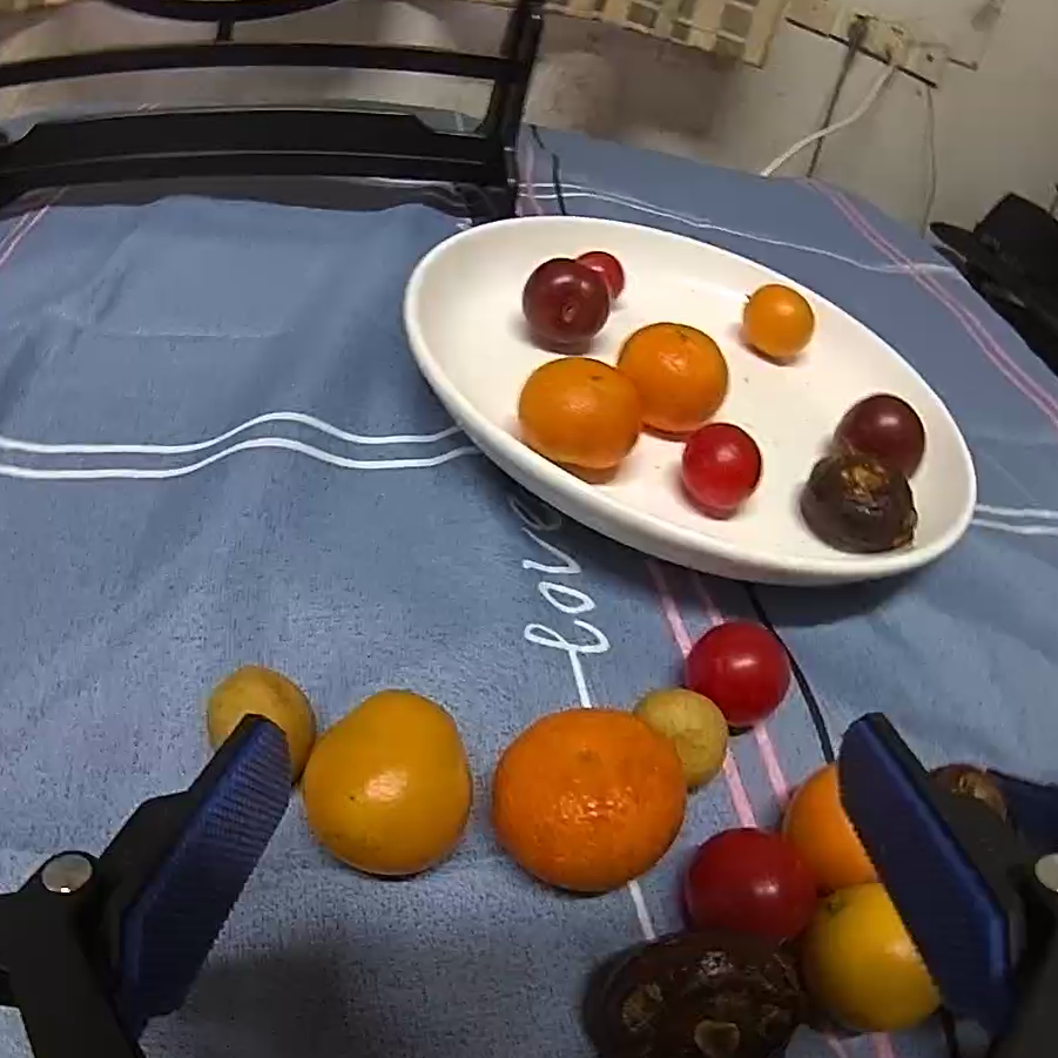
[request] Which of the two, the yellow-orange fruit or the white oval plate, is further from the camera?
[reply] white oval plate
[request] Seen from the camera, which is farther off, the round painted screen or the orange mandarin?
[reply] round painted screen
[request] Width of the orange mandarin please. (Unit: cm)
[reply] 4.3
